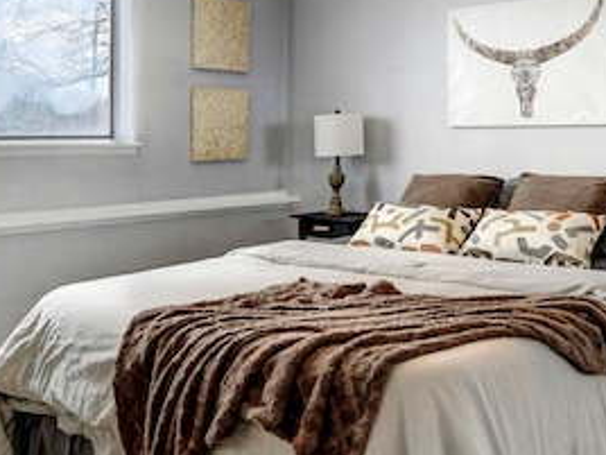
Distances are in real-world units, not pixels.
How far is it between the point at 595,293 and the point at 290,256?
4.10 feet

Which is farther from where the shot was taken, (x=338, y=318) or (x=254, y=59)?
(x=254, y=59)

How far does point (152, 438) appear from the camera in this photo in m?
2.00

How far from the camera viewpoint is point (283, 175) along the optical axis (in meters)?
5.01

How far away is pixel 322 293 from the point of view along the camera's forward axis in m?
2.48

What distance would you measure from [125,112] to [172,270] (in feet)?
4.83

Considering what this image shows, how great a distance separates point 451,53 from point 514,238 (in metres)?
1.35

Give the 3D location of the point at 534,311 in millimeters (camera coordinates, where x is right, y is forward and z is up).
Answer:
(652, 2133, -232)

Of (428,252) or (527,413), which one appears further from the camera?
(428,252)

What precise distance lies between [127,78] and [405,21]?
5.17ft

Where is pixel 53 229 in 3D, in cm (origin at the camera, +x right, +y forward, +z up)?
(-115, 372, 0)

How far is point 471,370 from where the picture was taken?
1713 millimetres

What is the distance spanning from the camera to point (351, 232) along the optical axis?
4.32 m

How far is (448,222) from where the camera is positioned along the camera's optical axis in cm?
353

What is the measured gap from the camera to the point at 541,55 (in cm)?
376

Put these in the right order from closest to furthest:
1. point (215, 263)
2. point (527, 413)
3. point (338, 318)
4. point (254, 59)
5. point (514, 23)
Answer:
point (527, 413) → point (338, 318) → point (215, 263) → point (514, 23) → point (254, 59)

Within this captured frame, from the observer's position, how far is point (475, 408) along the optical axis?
64.9 inches

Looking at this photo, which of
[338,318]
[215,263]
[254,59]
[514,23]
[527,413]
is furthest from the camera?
[254,59]

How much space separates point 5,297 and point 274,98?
2.08 metres

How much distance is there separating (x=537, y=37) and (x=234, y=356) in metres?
2.62

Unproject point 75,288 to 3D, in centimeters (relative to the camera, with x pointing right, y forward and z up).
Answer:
(-73, 262, -19)

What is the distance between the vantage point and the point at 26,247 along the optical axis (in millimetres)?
3641

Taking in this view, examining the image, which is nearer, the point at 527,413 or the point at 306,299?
the point at 527,413
